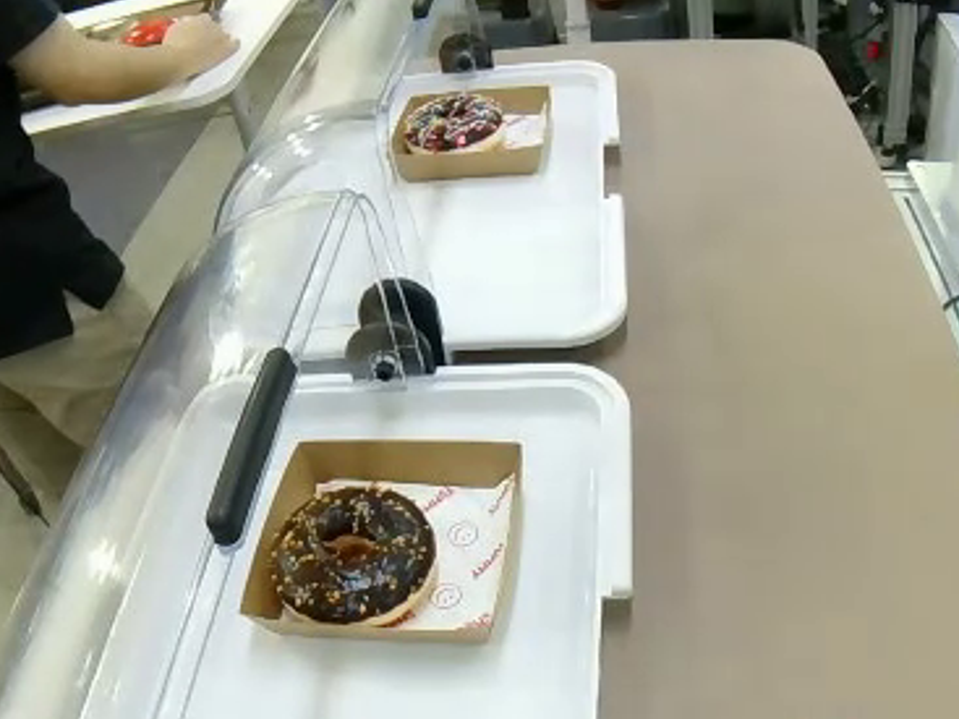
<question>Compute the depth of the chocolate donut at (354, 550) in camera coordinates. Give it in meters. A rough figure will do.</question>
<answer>Maybe 0.53 m.</answer>
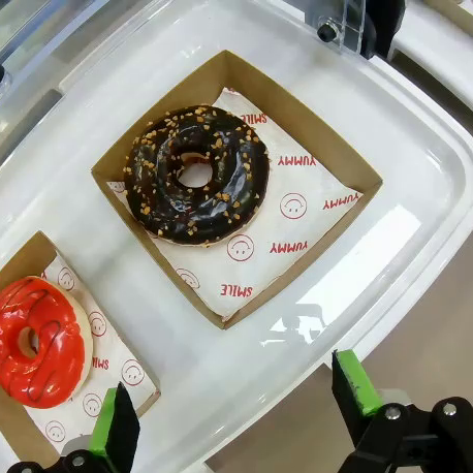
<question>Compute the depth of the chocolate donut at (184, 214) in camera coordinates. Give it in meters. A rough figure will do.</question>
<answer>Maybe 0.22 m.</answer>
